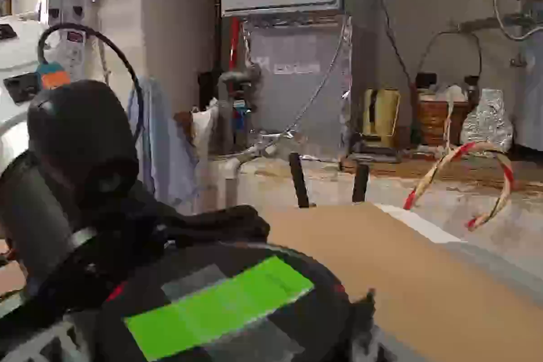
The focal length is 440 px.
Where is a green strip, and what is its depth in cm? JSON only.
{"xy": [224, 307], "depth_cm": 11.0}
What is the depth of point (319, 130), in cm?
142.2
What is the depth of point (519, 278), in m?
0.268
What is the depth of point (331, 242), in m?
0.350
